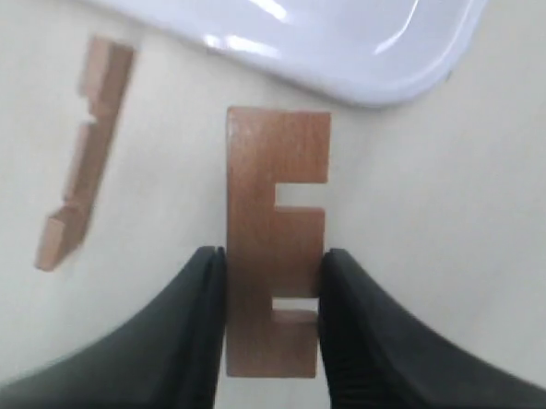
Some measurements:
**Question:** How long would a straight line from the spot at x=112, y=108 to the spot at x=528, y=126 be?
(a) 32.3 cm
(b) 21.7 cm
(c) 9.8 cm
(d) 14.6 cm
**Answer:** (d) 14.6 cm

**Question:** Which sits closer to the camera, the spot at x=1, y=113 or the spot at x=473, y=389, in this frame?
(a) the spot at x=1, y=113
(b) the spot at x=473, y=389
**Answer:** (b) the spot at x=473, y=389

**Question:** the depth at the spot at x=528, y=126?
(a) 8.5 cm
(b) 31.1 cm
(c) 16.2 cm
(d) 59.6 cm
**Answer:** (c) 16.2 cm

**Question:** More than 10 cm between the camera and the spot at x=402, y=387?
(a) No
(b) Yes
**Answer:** (a) No

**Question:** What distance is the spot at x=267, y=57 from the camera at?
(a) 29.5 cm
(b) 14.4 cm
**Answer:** (b) 14.4 cm

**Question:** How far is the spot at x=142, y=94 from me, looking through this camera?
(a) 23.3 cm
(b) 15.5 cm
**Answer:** (b) 15.5 cm

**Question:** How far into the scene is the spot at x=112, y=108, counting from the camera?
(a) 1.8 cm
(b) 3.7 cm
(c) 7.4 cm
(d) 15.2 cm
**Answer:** (d) 15.2 cm

